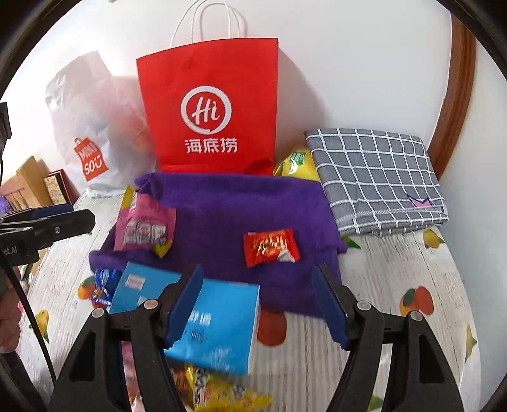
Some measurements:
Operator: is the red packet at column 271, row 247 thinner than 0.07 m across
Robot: yes
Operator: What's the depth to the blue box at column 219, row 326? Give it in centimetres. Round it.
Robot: approximately 15 cm
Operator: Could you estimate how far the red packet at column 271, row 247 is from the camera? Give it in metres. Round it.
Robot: approximately 0.25 m
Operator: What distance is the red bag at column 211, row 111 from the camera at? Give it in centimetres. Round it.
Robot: approximately 27 cm
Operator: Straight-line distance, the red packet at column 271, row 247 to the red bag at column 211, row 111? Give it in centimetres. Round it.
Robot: approximately 22 cm
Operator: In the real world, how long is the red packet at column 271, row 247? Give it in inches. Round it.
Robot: approximately 3 in
